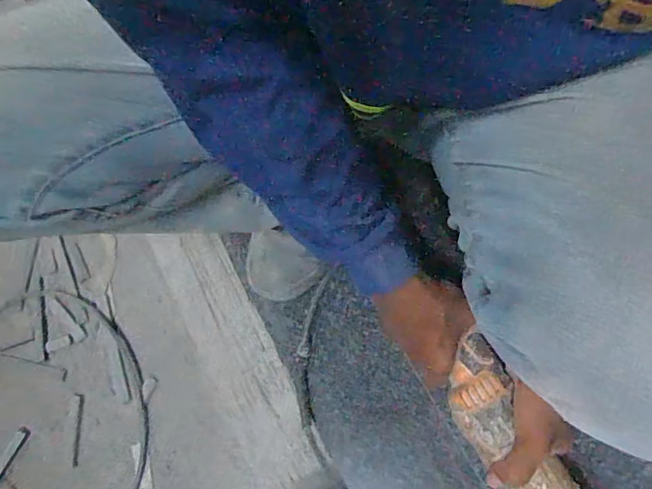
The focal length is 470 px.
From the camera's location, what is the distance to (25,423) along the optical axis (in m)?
0.738

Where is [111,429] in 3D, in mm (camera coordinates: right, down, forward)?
(-335, 290, 731)

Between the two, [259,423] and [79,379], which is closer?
[259,423]

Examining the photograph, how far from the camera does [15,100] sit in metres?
0.328

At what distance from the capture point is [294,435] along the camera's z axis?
571 mm

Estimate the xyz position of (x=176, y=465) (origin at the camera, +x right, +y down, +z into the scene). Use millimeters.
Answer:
(-225, 334, 698)

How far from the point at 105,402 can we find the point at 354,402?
16.97 inches

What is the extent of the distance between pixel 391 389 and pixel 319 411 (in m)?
0.092

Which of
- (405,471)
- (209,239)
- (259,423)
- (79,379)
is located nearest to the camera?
(405,471)

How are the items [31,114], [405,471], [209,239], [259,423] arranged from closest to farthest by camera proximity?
[31,114] < [405,471] < [259,423] < [209,239]

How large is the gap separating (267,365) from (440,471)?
247mm

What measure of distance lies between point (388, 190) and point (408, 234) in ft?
0.127

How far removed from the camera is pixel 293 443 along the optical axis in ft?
1.861

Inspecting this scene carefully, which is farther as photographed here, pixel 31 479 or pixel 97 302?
pixel 97 302

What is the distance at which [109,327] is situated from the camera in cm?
80.0

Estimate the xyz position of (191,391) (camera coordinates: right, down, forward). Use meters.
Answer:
(-0.213, 0.232, 0.740)

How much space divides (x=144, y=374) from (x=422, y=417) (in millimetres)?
461

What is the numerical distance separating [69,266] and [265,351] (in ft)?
1.446

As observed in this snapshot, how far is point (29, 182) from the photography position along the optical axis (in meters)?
0.314

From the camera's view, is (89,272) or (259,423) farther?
(89,272)

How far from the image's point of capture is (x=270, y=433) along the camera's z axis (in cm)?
57.9

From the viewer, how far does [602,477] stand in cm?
50.2

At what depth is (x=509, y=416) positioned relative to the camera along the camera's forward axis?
420 millimetres
